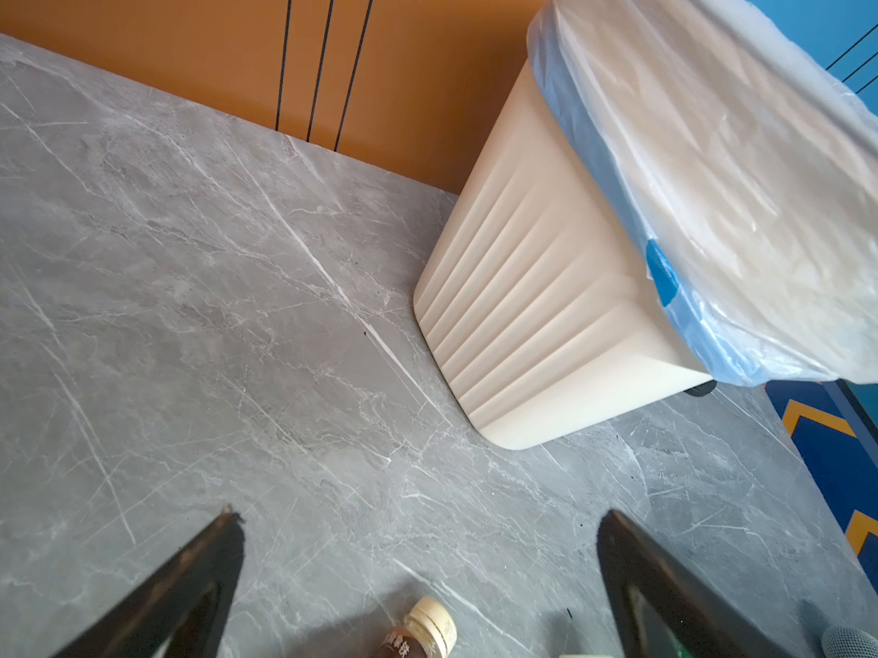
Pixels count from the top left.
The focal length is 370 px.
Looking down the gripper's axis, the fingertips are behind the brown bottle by 0.063 m.
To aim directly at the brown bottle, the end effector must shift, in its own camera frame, down.
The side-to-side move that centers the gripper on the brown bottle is 0.004 m to the right.
